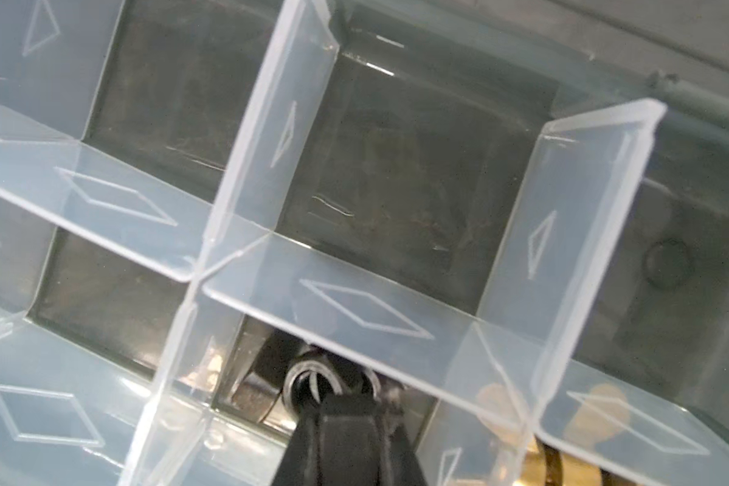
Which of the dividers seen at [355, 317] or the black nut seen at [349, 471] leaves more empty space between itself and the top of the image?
the black nut

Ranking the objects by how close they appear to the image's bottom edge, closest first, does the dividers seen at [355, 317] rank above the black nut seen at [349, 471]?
no

